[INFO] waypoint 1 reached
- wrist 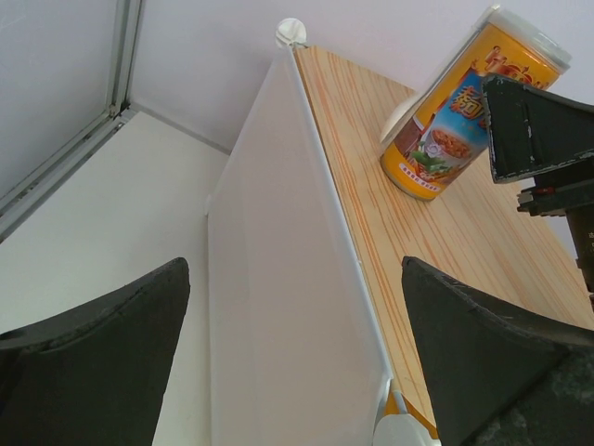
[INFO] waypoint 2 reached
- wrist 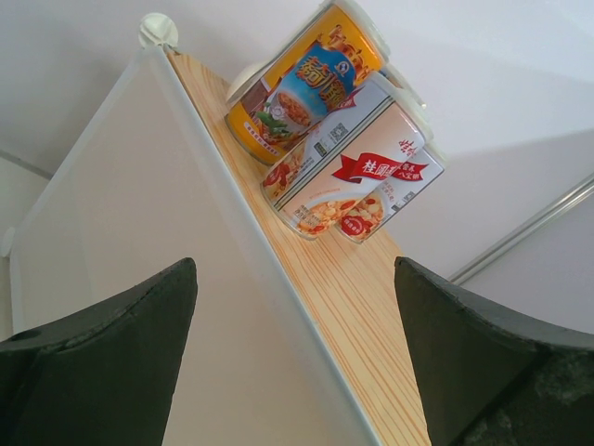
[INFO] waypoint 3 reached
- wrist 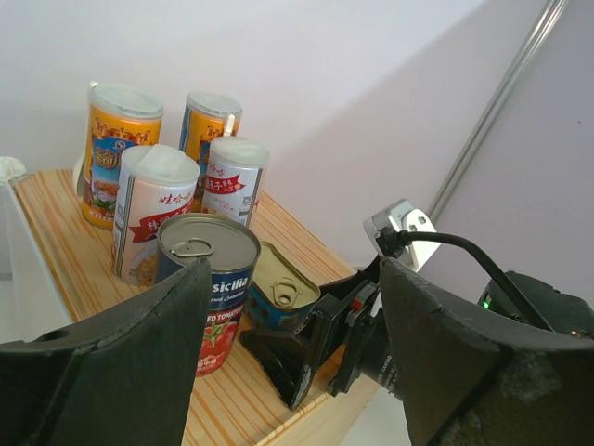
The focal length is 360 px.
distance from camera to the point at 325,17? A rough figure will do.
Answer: roughly 0.62m
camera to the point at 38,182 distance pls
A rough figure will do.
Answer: roughly 0.41m
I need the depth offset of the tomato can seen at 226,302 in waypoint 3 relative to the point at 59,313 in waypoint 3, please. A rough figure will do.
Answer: roughly -0.04m
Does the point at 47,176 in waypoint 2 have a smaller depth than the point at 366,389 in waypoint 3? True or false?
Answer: false
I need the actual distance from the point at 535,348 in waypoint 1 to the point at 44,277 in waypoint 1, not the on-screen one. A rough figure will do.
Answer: roughly 0.51m
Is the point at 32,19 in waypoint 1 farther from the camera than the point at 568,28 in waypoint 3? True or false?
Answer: false
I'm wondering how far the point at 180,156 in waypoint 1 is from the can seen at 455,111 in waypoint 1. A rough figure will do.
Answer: roughly 0.52m
